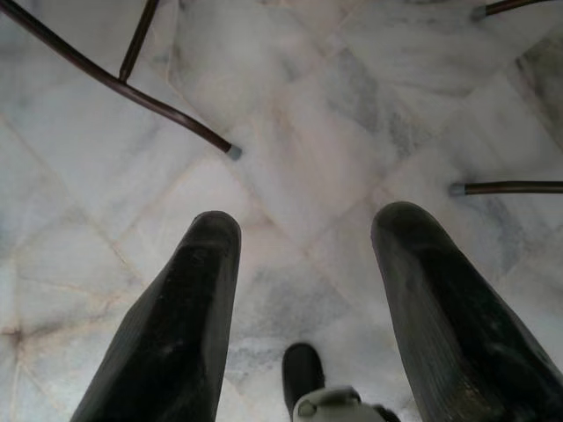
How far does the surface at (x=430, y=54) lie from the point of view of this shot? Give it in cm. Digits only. 78.7
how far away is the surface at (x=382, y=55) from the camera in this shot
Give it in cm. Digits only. 76.5
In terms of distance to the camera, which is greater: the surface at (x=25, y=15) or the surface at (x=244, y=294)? surface at (x=244, y=294)
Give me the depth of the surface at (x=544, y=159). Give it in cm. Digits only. 72.8
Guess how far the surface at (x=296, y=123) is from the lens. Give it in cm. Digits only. 70.1
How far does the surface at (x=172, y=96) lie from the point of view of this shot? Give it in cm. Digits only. 70.2
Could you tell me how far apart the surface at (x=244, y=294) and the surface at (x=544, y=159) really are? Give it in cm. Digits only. 65.7
